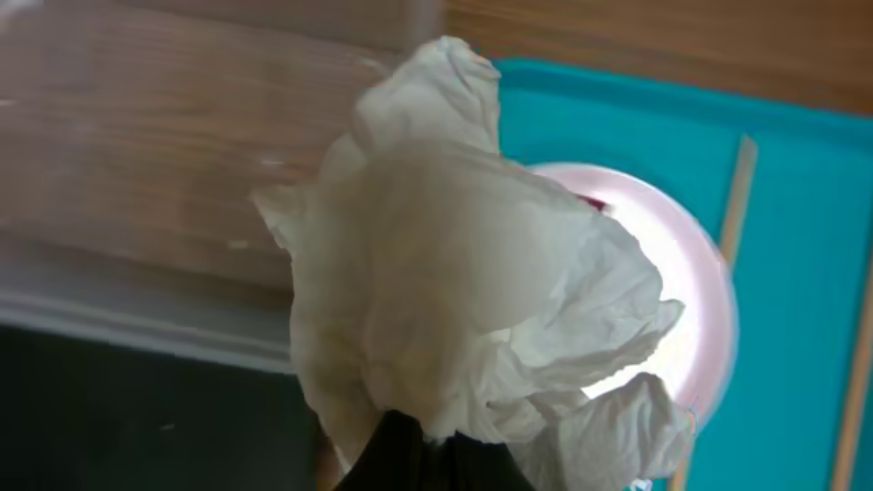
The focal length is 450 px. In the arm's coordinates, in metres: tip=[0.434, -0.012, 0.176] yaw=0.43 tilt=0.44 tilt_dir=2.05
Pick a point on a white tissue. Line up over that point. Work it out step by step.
White tissue: at (478, 288)
Going straight down, the gripper lands at: (442, 295)
Gap right in the picture ≈ 0.009 m
Gap up in the picture ≈ 0.026 m
Picture right, in the arm's axes = (cos(yaw), sin(yaw)) = (cos(0.43), sin(0.43)) = (0.909, 0.417)
Picture up, in the arm's axes = (-sin(yaw), cos(yaw)) = (-0.417, 0.909)
Move = gap right × picture right + gap up × picture up = 0.009 × (0.909, 0.417) + 0.026 × (-0.417, 0.909) = (-0.003, 0.027) m
New position = tip + move = (0.434, -0.012) + (-0.003, 0.027) = (0.431, 0.015) m
Distance to move = √((-0.003)² + 0.027²) = 0.027 m
Lined up to begin with (within 0.02 m)? 0.027 ≥ 0.02, so no
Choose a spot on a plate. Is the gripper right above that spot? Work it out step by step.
Plate: at (692, 359)
Going straight down, the gripper lands at: (442, 295)
Gap right in the picture ≈ 0.146 m
Gap up in the picture ≈ -0.034 m
Picture right, in the arm's axes = (cos(yaw), sin(yaw)) = (cos(0.43), sin(0.43)) = (0.909, 0.417)
Picture up, in the arm's axes = (-sin(yaw), cos(yaw)) = (-0.417, 0.909)
Move = gap right × picture right + gap up × picture up = 0.146 × (0.909, 0.417) + (-0.034) × (-0.417, 0.909) = (0.147, 0.030) m
New position = tip + move = (0.434, -0.012) + (0.147, 0.030) = (0.581, 0.018) m
Distance to move = √(0.147² + 0.030²) = 0.150 m
Lined up (within 0.02 m)? 0.150 ≥ 0.02, so no
